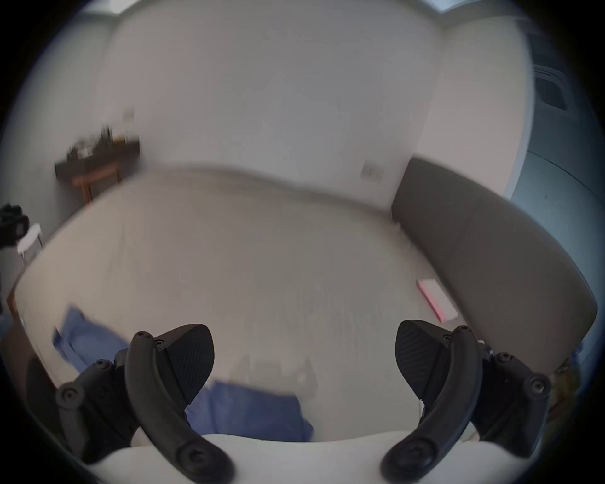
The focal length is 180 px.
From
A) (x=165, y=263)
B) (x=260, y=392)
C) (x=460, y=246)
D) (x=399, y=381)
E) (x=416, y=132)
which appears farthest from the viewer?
(x=416, y=132)

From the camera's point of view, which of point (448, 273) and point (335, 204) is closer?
point (448, 273)

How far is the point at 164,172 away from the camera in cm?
106.1

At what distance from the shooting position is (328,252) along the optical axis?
71.6cm

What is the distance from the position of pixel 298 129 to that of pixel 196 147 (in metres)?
0.788

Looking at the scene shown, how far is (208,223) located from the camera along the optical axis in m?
0.680

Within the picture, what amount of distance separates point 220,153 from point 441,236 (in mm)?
1529

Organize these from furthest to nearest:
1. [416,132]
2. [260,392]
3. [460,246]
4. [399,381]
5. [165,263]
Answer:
[416,132] → [460,246] → [165,263] → [399,381] → [260,392]

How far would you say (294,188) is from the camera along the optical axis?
49.82 inches

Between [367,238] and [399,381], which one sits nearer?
[399,381]

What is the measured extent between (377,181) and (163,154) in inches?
69.90

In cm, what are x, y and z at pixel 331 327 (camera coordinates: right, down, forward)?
(7.9, 22.5, 43.9)

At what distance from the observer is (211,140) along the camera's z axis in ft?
3.524

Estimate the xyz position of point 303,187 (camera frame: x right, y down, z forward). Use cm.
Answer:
(0.9, -41.3, 130.2)

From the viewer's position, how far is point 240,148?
1.129 m

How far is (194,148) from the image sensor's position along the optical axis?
1.096 m

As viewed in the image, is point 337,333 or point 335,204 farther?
point 335,204

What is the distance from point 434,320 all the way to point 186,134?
184.8 cm

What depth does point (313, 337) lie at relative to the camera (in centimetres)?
40.3

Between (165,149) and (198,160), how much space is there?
1.167 feet

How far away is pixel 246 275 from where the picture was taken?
51.7 centimetres

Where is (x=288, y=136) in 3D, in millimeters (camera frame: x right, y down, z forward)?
(-91, -725, 1091)

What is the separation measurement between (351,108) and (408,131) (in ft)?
1.523
